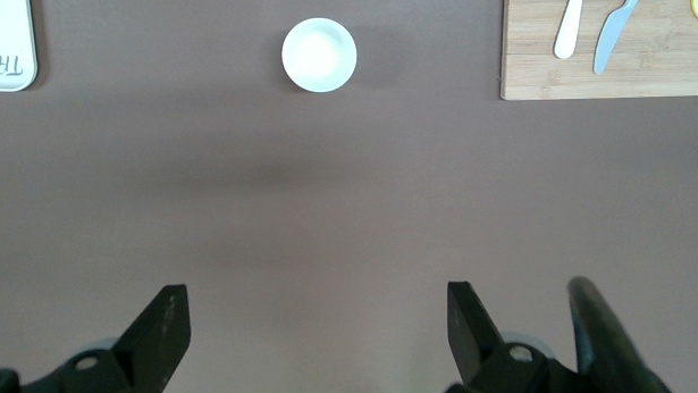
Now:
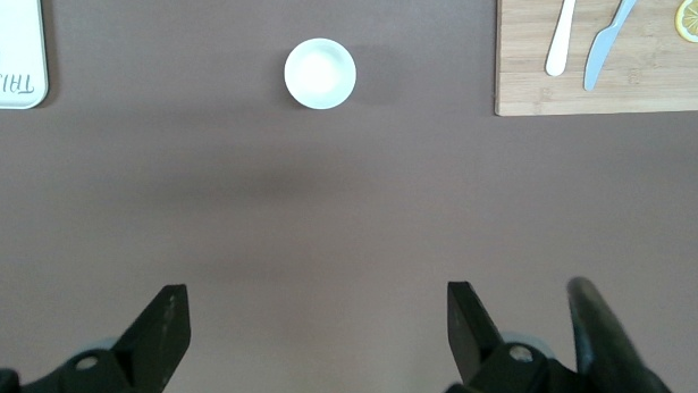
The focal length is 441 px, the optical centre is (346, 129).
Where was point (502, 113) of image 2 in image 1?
[507, 97]
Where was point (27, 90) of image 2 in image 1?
[16, 72]
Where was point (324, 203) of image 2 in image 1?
[323, 190]
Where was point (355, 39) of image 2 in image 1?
[356, 19]
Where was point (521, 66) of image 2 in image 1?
[528, 48]
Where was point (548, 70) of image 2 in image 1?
[557, 53]
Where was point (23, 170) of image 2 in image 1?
[13, 155]
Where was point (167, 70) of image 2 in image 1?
[160, 52]
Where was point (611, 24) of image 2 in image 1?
[623, 4]
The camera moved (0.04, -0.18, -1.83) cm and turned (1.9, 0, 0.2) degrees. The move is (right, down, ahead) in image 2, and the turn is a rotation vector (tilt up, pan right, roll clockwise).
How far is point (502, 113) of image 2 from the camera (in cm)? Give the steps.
In image 1: (507, 97)
Lens distortion: small
Without the rotation = (507, 97) rotated by (-1.9, 0, -0.2) degrees = (507, 111)
Parallax in x = 507 − 502 = 5 px, too small to triangulate
Estimated depth ≈ 54.7 cm
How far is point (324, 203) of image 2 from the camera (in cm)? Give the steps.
In image 1: (323, 190)
Lens distortion: small
Without the rotation = (323, 190) rotated by (-1.9, 0, -0.2) degrees = (323, 205)
Parallax in y = 205 − 203 = 2 px, too small to triangulate
Estimated depth ≈ 58.1 cm
